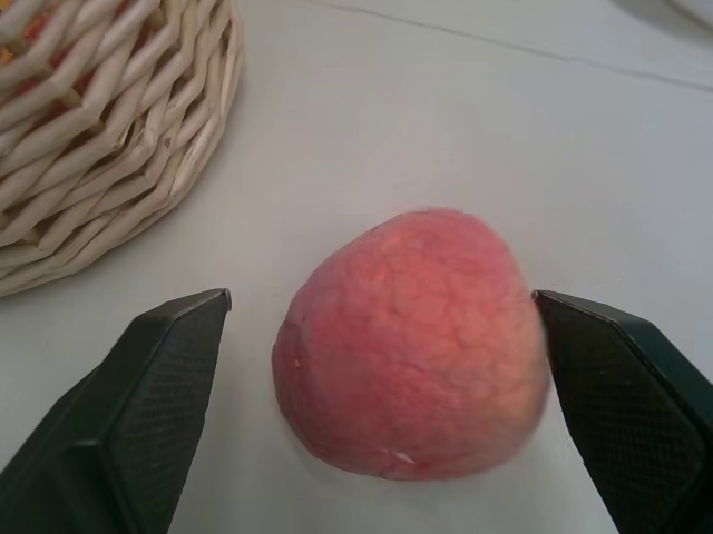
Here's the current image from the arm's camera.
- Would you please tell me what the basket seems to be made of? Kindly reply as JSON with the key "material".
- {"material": "wicker"}
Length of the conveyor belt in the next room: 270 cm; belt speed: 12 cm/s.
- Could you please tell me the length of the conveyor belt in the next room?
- It is 270 cm.
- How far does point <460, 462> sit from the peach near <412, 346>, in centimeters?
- 2.4 cm
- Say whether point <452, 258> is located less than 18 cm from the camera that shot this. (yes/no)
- Yes
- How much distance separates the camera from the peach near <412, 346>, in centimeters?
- 7.5 cm
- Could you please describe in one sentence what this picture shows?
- A round, pinkish-red object that looks like a peach sits on a pale surface between two dark gripper fingers, with part of a woven basket at the upper left.
